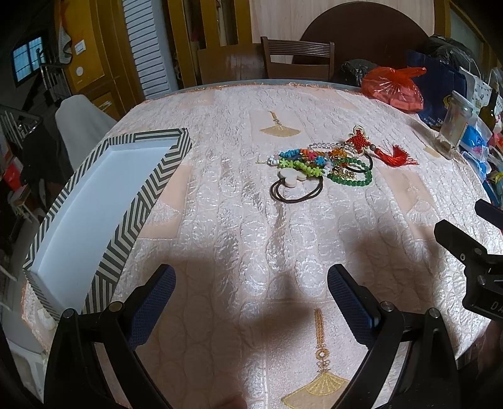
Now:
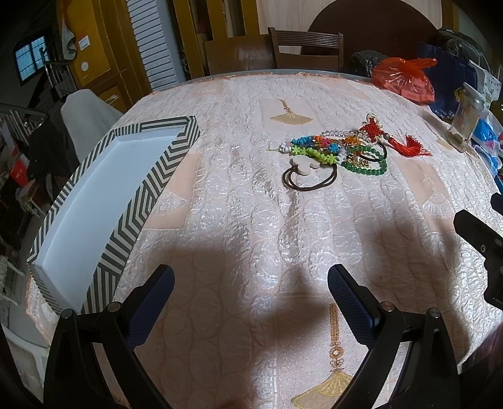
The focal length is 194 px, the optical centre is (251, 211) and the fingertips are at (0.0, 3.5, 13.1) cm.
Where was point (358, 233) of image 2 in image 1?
[342, 242]
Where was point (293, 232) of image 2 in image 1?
[280, 242]
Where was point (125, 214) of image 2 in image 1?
[121, 224]
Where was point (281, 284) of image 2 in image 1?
[269, 291]
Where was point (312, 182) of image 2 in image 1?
[299, 194]
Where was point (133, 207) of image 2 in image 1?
[128, 218]
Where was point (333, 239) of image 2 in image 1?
[317, 248]
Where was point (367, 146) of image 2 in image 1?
[354, 158]
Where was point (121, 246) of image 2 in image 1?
[118, 255]
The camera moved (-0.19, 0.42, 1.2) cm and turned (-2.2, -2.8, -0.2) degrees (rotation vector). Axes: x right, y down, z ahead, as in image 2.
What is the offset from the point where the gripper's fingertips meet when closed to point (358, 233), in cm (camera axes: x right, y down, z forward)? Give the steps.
Match in image 1: (342, 242)
Lens distortion: too large to triangulate
Depth ≈ 17.2 cm
Right of the camera ≈ 10.7 cm
Down from the camera ≈ 2.2 cm
From the fingertips = (right, down, depth) − fingertips = (10.7, 2.2, 17.2) − (0.0, 3.5, 13.1) = (10.7, -1.3, 4.1) cm
If I closed now, would that point be between the fingertips? no
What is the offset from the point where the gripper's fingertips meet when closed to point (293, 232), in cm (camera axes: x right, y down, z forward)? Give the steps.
Match in image 1: (280, 242)
Lens distortion: small
Without the rotation = (280, 242) rotated by (2.2, 2.8, 0.2) degrees = (289, 235)
Disparity in x = 289 − 293 = -4 px, too small to triangulate
Depth ≈ 18.1 cm
Right of the camera = (x − centre x) × depth / focal length = (293 − 251) × 18.1 / 194 = 3.9 cm
Down from the camera = (y − centre y) × depth / focal length = (232 − 211) × 18.1 / 194 = 2.0 cm
From the fingertips = (right, down, depth) − fingertips = (3.9, 2.0, 18.1) − (0.0, 3.5, 13.1) = (3.9, -1.5, 5.0) cm
If I closed now, would that point be between the fingertips? no
